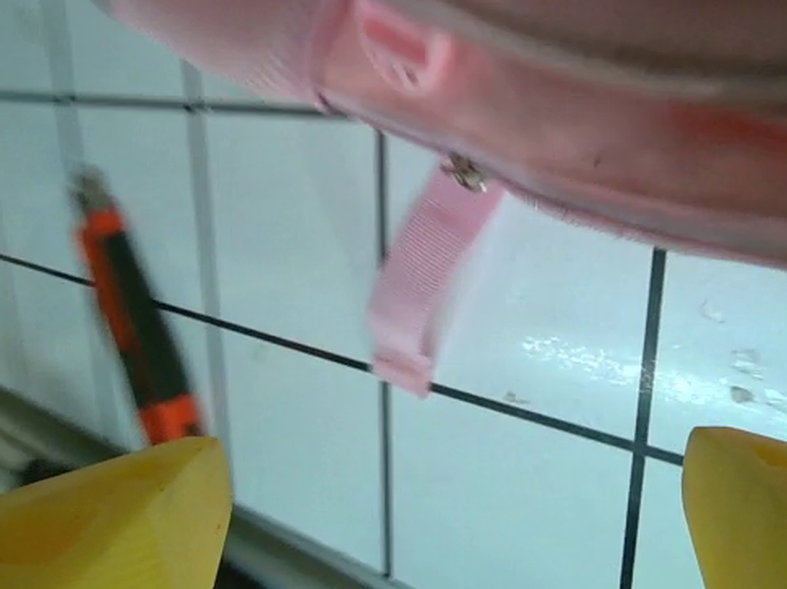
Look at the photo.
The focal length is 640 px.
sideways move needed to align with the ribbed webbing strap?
7 mm left
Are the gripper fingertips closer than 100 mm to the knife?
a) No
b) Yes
a
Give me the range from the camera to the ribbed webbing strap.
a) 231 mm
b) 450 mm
a
